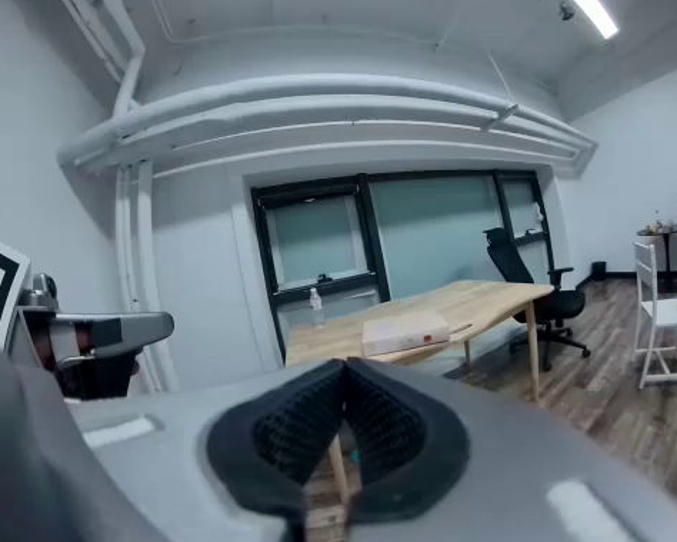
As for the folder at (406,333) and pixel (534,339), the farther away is pixel (534,339).
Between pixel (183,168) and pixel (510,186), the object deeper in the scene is pixel (510,186).
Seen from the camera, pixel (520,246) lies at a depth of 2.22 metres.
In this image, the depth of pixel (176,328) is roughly 1.27 metres.
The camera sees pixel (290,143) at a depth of 1.39 metres.
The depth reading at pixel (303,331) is 1.23 metres.
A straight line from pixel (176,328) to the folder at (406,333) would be 1.46 metres long.
